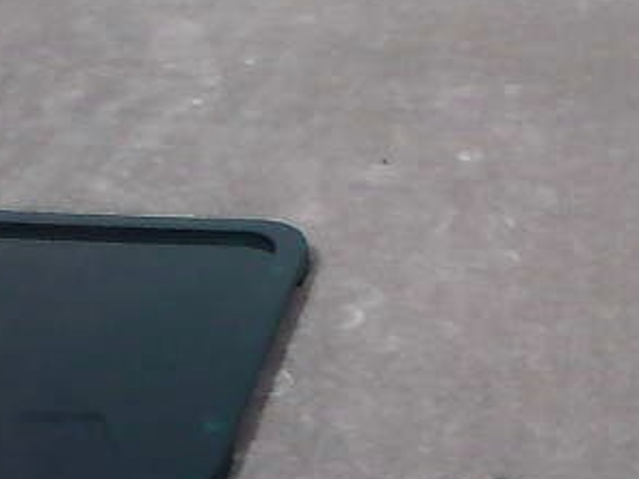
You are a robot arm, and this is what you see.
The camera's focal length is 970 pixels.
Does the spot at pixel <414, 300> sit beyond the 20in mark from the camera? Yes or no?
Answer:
No.
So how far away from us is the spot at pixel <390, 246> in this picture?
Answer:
15.6in.
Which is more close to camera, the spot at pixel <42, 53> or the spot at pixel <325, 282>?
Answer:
The spot at pixel <325, 282>.
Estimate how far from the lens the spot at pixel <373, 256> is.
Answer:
15.4in.
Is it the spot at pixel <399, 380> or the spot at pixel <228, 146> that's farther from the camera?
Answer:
The spot at pixel <228, 146>.
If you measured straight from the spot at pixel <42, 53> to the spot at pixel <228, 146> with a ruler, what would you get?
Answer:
6.9in.
